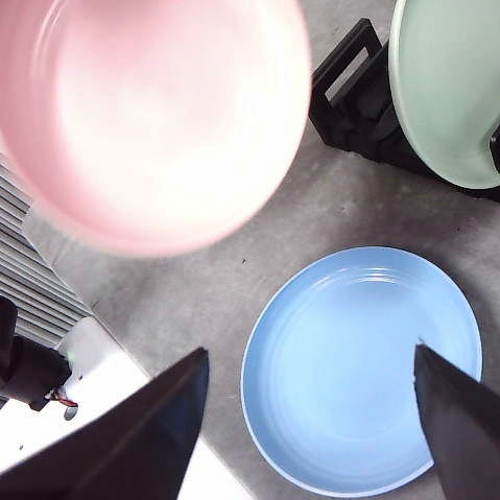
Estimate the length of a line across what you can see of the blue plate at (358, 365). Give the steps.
True size ~ 19.5 cm
Opposite edges: (293, 482), (420, 258)
Apparent size = sqrt((420 - 293)**2 + (482 - 258)**2) = 257 px
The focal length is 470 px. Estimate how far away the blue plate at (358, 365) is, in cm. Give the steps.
Distance from the camera = focal length * true size / apparent size = 470 * 19.5 / 257 = 35.7 cm
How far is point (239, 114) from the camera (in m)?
0.30
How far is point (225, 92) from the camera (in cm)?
30.3
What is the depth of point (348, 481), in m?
0.33
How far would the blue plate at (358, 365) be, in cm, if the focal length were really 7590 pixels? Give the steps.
Distance from the camera = focal length * true size / apparent size = 7590 * 19.5 / 257 = 575.9 cm
